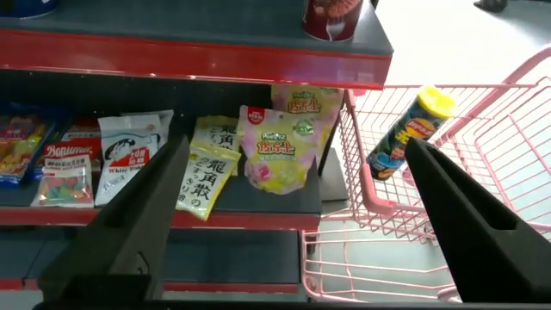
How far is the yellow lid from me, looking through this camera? 460 mm
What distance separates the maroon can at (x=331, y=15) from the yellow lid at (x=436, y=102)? 267 mm
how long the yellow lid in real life 66 mm
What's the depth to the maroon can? 300 mm
